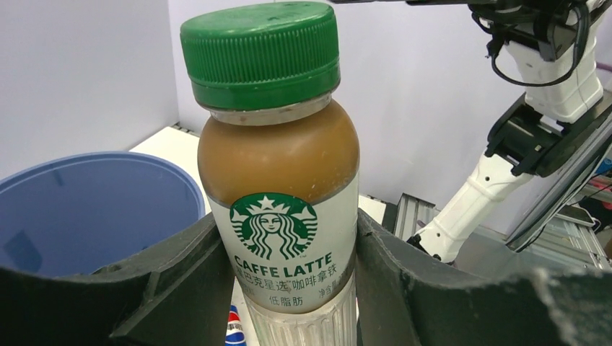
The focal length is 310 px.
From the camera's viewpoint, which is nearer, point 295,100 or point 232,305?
point 295,100

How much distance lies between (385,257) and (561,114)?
429 mm

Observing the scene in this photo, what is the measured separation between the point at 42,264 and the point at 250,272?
476mm

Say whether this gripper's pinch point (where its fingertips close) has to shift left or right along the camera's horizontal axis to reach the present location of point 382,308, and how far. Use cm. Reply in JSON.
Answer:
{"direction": "right", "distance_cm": 2.6}

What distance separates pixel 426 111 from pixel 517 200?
1.061 feet

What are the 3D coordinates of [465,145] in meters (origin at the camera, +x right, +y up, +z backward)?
(0.383, 0.075, -0.737)

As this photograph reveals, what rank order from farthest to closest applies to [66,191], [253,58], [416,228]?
[416,228] → [66,191] → [253,58]

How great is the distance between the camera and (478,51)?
0.627 m

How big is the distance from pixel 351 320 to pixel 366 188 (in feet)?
2.575

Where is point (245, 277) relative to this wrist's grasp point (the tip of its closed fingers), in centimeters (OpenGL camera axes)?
(-1.5, -1.6, 4.6)

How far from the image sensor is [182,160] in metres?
0.856

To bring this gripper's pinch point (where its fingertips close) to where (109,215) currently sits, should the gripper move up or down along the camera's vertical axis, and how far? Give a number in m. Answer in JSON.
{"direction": "down", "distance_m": 0.041}

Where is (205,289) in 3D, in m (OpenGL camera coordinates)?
(-0.031, -0.035, -0.097)

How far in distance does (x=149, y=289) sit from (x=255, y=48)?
2.12 inches

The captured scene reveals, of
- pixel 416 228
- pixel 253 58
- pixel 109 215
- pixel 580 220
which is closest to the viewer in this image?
pixel 253 58

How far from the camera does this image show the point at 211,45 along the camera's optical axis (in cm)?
6.3

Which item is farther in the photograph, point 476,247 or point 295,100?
point 476,247

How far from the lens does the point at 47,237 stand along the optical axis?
416 mm

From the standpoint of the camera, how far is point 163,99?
0.918 meters

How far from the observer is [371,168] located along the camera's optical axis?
0.862 meters

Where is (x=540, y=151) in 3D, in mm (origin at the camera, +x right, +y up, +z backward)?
(315, 35, -412)

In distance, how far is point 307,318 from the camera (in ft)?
0.360

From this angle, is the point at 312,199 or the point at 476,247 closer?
the point at 312,199

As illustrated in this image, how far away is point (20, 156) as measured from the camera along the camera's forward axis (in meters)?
0.597

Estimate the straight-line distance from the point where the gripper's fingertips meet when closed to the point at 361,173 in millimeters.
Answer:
751

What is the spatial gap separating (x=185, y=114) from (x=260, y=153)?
1012 mm

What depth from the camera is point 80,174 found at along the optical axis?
0.415m
